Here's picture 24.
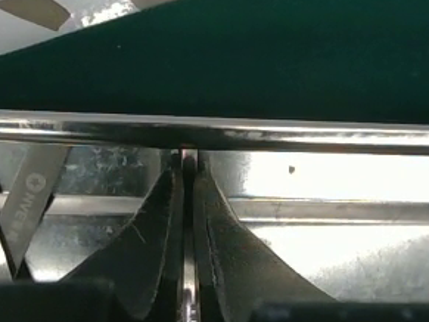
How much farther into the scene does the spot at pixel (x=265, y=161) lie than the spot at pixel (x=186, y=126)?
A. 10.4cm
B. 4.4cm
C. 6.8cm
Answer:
B.
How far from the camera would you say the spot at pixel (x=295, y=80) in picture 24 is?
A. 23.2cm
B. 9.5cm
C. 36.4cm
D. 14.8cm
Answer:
D.
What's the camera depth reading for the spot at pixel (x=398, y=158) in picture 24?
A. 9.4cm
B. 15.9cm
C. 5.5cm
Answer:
B.
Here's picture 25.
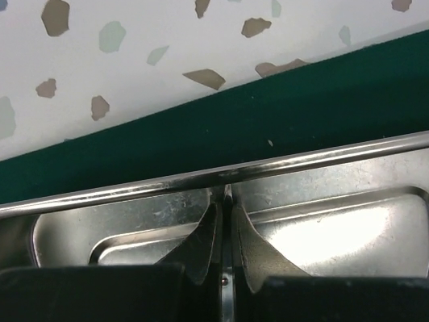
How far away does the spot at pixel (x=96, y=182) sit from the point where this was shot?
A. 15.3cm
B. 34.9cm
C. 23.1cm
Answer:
A.
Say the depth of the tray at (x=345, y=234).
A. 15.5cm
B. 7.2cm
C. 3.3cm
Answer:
A.
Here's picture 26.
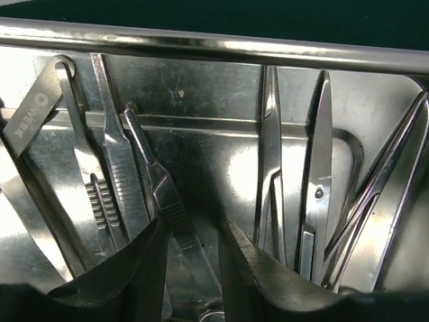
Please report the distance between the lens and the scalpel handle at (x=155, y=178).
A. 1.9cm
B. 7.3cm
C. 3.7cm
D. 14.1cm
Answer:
D.
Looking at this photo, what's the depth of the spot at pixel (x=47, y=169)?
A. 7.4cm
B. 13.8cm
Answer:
B.
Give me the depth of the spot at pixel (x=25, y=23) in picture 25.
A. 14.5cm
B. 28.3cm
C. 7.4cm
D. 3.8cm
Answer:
A.
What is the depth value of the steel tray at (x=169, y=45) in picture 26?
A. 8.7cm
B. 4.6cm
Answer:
A.
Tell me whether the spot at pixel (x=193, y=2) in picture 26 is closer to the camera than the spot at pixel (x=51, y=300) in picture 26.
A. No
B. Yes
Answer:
A.
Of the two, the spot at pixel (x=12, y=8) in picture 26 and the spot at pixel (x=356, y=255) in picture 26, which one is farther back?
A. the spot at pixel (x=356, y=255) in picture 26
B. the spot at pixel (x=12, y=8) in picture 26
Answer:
A.
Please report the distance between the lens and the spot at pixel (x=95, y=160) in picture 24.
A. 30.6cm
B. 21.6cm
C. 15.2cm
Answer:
C.
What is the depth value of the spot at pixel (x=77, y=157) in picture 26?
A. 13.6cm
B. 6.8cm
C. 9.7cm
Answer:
A.
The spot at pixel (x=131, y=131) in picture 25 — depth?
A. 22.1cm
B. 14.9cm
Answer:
B.
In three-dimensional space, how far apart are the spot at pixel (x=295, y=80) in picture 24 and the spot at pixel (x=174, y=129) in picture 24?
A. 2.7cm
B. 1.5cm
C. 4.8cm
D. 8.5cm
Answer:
C.
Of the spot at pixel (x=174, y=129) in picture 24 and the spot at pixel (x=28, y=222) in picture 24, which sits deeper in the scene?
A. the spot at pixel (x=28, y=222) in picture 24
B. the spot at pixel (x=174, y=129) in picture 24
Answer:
A.
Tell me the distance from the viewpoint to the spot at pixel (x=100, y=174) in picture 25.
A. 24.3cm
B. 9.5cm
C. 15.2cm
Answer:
C.
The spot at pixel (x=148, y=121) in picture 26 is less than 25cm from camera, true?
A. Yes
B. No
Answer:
A.
